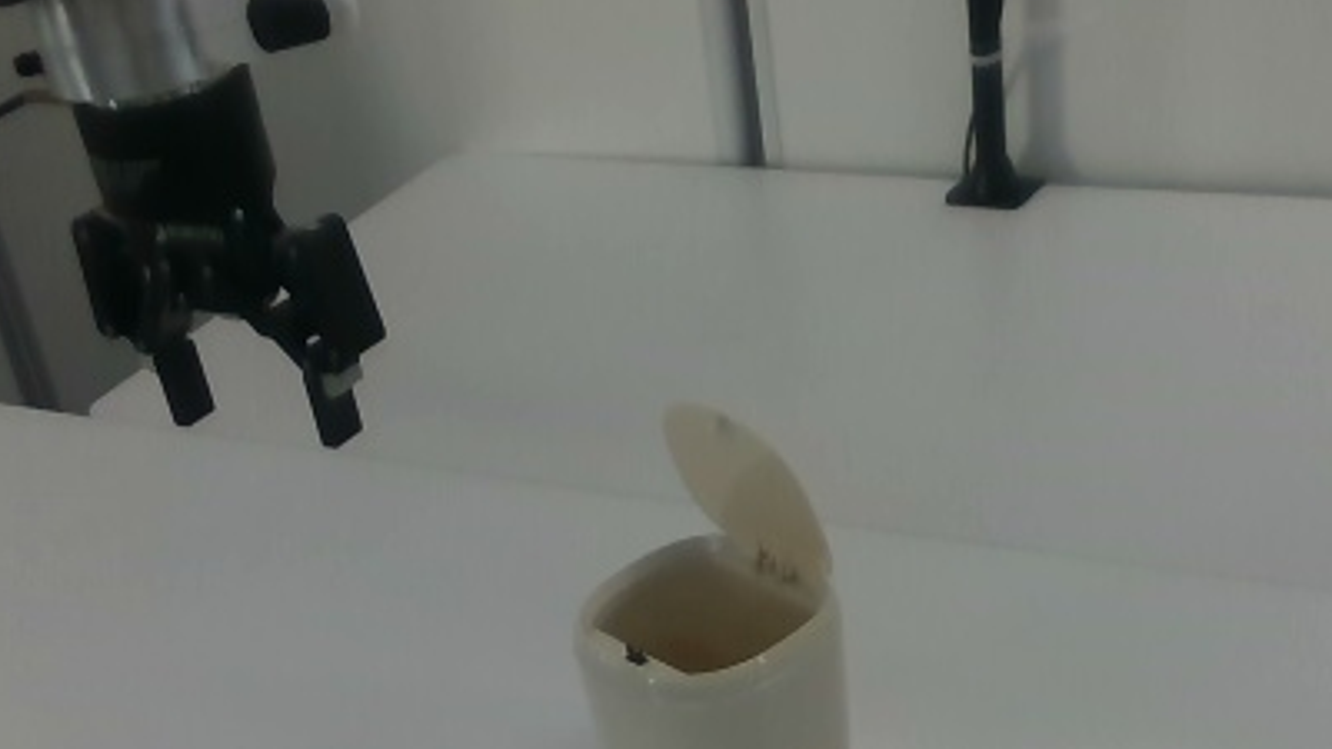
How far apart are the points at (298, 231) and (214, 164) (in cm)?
4.3
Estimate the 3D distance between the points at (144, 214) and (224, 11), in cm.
9.3
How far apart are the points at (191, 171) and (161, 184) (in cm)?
1.4
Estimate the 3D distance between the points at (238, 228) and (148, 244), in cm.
5.9
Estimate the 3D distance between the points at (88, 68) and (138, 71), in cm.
2.0
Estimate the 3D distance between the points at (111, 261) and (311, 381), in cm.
11.4
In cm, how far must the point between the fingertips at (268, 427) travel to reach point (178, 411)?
4.6
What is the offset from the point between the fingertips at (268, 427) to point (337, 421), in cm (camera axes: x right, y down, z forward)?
3.9, 0.0, -3.8
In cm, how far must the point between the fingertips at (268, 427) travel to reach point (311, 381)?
6.0
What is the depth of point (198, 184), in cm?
84.1
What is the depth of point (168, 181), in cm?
83.7
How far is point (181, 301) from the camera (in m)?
0.904
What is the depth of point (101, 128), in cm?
83.0
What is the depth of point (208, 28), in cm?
81.0
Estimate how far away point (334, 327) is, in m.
0.861
